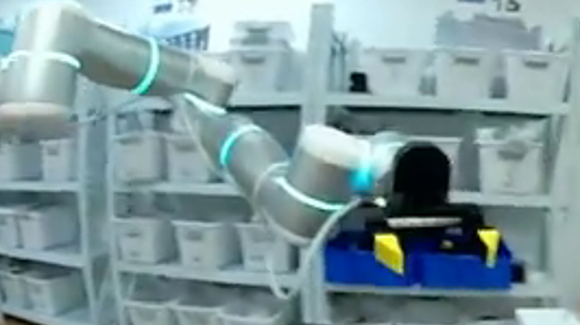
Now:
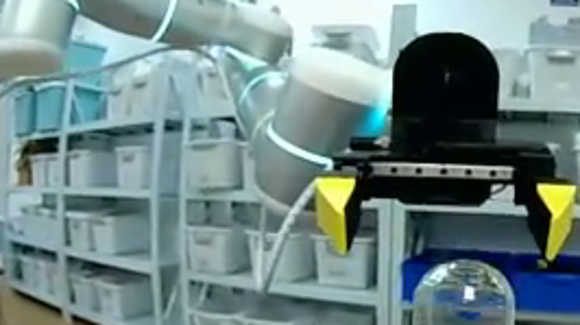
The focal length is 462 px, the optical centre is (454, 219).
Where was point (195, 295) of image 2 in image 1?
[126, 286]
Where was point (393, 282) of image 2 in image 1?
[315, 267]
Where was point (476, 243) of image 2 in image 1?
hidden
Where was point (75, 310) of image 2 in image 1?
[6, 309]
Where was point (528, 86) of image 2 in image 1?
[434, 82]
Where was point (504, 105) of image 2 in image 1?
[414, 103]
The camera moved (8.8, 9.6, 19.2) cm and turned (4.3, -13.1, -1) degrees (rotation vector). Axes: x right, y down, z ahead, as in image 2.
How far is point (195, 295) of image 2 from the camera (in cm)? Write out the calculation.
Same point in image 1: (126, 286)
Lens distortion: too large to triangulate
Depth ≈ 226.8 cm
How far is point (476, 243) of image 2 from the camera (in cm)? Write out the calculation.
Same point in image 1: hidden, so can't triangulate
Depth ≈ 239.6 cm
